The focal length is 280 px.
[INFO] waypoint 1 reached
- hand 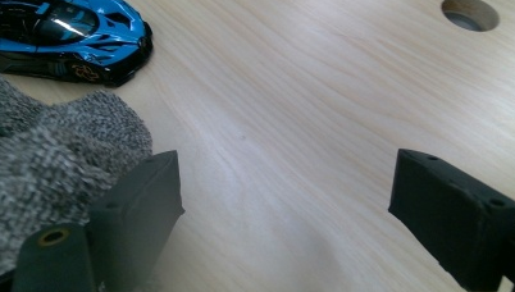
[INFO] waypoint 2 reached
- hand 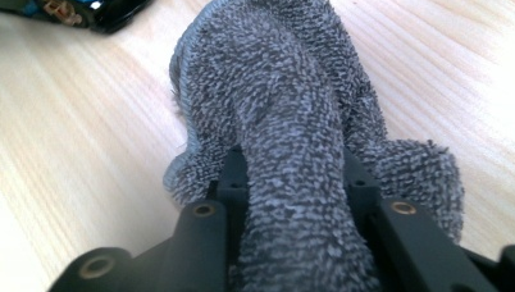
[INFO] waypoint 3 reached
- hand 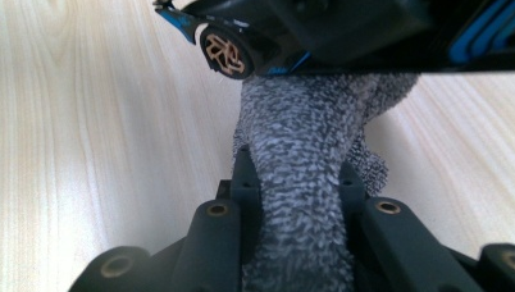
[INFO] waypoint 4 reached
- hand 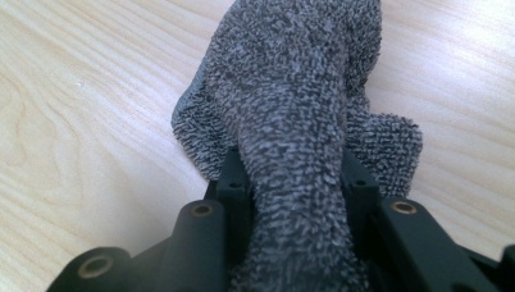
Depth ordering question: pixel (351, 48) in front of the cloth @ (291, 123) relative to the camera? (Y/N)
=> N
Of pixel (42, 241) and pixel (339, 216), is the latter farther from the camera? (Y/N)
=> N
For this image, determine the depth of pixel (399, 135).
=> 100 mm
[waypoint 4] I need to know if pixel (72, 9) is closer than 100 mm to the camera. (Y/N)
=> N
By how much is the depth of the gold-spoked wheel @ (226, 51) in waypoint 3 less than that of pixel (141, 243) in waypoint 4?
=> 22 mm
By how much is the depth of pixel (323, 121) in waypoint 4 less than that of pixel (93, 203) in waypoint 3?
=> 77 mm
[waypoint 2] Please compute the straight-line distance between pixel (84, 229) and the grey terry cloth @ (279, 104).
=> 90 mm
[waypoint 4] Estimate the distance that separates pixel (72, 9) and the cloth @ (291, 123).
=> 174 mm
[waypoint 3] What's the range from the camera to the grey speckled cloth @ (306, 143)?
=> 77 mm
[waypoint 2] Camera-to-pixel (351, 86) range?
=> 106 mm
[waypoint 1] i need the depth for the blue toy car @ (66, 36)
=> 188 mm
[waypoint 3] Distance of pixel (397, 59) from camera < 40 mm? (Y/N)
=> N
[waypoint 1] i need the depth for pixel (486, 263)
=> 64 mm
